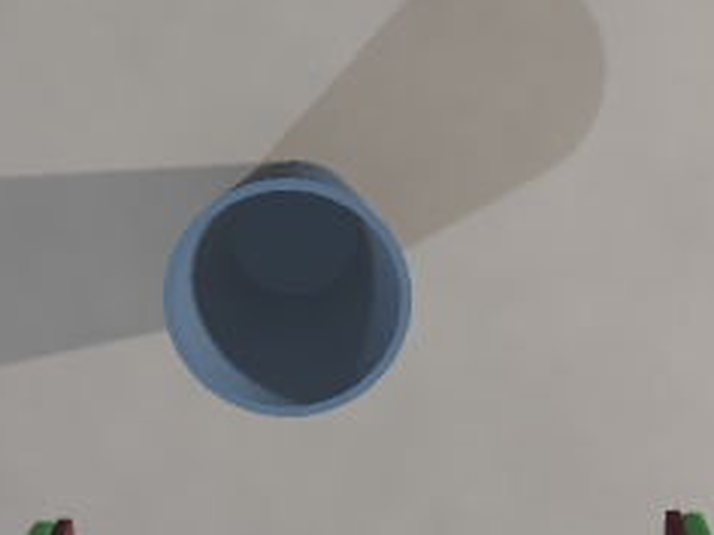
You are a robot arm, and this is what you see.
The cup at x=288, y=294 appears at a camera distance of 48 cm.
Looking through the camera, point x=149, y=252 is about 48 cm away.
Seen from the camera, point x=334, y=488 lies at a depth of 50 cm.
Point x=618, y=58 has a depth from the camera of 47 cm.
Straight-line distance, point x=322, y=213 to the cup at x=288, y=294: 3 cm.
